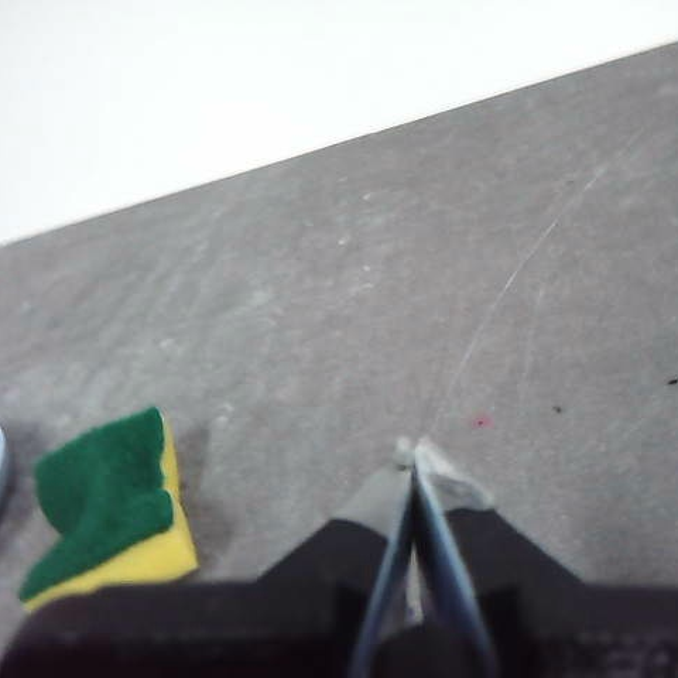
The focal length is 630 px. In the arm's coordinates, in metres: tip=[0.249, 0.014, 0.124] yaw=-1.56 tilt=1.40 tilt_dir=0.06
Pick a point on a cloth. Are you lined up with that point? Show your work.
Cloth: at (105, 504)
Spot straight below the gripper: below the image
Gap right in the image ≈ -0.164 m
Gap up in the image ≈ 0.102 m
Image right, in the arm's axes = (cos(yaw), sin(yaw)) = (cos(-1.56), sin(-1.56)) = (0.011, -1.000)
Image up, in the arm's axes = (-sin(yaw), cos(yaw)) = (1.000, 0.011)
Move = gap right × image right + gap up × image up = -0.164 × (0.011, -1.000) + 0.102 × (1.000, 0.011) = (0.100, 0.165) m
New position = tip + move = (0.249, 0.014) + (0.100, 0.165) = (0.349, 0.179) m
Distance to move = √(0.100² + 0.165²) = 0.193 m
Lined up (within 0.02 m)? 0.193 ≥ 0.02, so no
